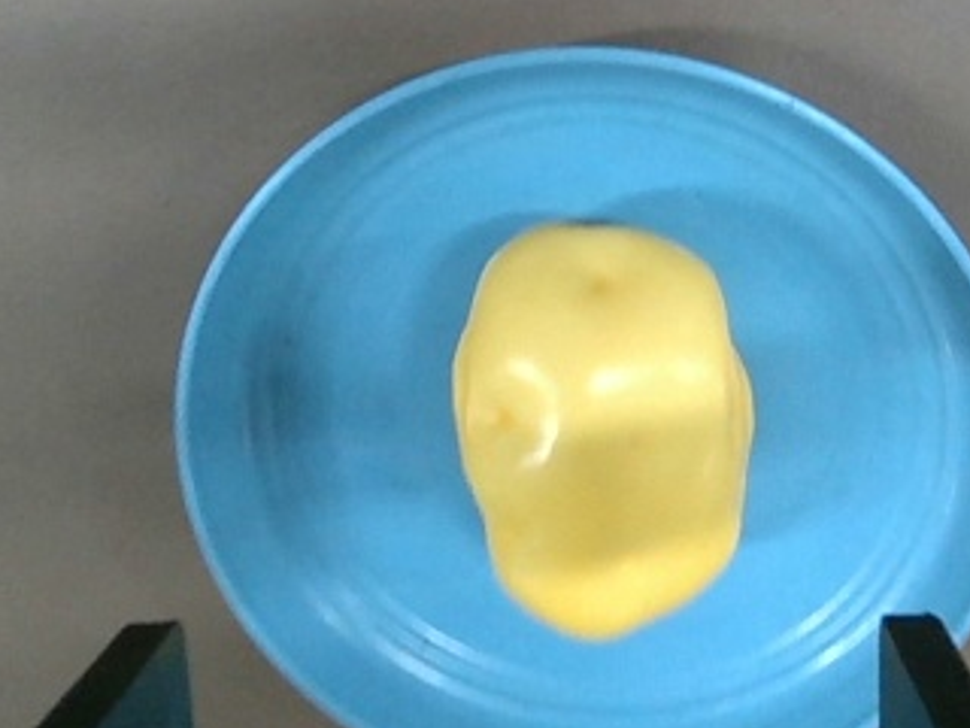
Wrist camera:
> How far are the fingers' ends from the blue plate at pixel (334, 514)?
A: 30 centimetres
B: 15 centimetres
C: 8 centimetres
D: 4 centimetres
B
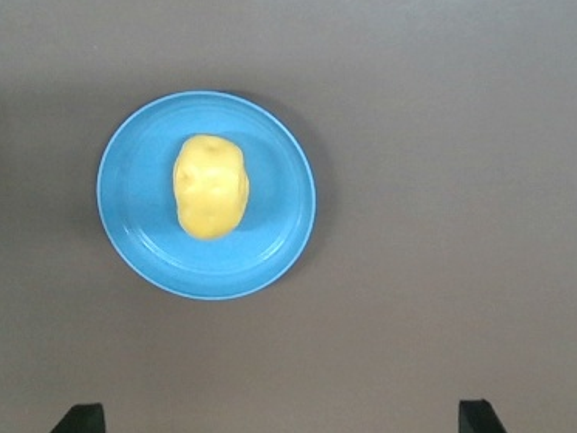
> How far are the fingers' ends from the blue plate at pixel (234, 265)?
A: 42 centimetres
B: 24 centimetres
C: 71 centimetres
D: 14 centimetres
A
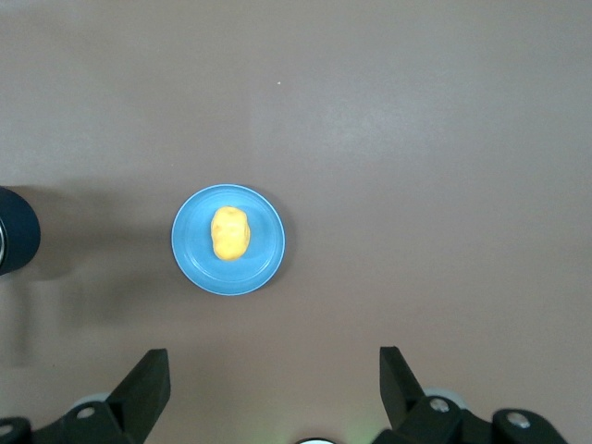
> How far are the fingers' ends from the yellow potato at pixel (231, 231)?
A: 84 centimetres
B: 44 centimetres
B
